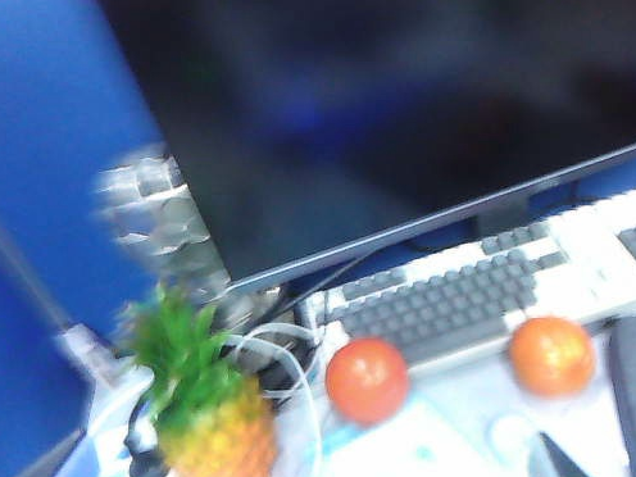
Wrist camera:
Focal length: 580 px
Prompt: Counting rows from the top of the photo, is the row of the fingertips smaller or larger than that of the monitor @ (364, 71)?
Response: larger

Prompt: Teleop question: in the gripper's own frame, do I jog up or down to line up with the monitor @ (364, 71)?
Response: down

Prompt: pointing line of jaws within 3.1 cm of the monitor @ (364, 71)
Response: no

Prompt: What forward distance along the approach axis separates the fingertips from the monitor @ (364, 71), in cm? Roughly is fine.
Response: 36 cm

